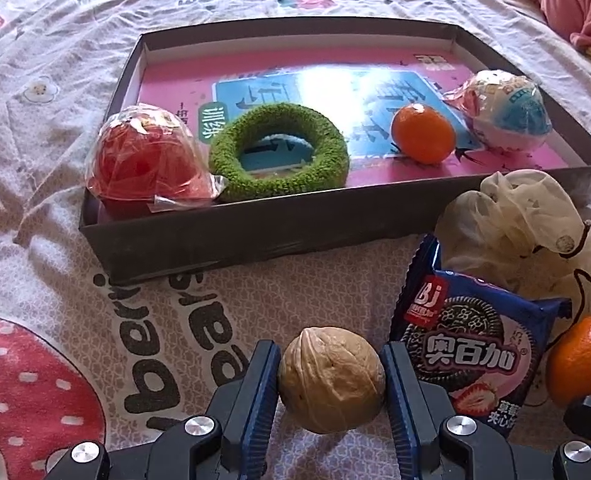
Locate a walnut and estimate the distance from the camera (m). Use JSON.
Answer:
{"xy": [330, 379], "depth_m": 0.102}

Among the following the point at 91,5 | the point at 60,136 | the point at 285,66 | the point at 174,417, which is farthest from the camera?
the point at 91,5

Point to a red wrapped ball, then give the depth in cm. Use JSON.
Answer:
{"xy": [150, 163], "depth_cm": 14.1}

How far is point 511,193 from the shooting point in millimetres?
139

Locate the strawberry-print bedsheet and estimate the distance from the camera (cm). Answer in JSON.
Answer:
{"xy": [27, 273], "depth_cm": 16.4}

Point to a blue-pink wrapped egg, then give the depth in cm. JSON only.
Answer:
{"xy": [512, 110], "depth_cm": 19.4}

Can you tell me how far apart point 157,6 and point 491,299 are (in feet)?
1.520

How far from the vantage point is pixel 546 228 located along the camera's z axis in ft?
0.436

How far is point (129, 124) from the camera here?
0.143 meters

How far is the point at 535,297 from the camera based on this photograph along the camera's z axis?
0.455 feet

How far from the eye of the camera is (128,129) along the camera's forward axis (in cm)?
14.1

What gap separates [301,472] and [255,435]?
0.053 metres

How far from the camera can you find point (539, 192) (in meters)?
0.137

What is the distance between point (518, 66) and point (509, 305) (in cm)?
34.3

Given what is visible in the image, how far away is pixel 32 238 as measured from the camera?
184 millimetres

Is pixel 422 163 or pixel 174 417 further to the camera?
pixel 422 163

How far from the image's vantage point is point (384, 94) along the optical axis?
27.0 cm

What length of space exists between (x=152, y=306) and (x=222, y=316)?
0.032 meters

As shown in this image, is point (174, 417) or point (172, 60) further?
point (172, 60)

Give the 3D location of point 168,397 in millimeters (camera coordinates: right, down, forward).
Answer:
(-49, 59, 134)

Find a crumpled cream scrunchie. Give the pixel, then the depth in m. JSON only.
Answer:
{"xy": [524, 223], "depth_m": 0.135}

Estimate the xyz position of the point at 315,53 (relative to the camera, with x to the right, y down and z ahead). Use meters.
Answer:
(0.014, -0.164, 0.313)
